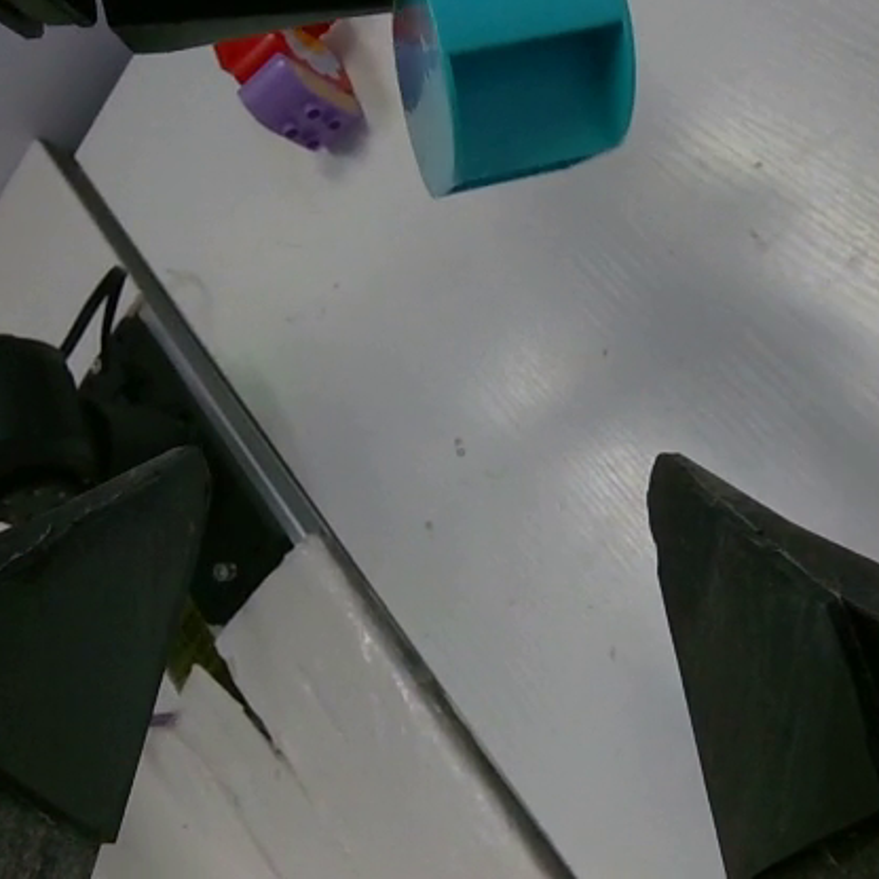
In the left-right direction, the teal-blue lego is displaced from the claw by 0.6 inches right.
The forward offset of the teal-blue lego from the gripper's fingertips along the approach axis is 1.7 inches.
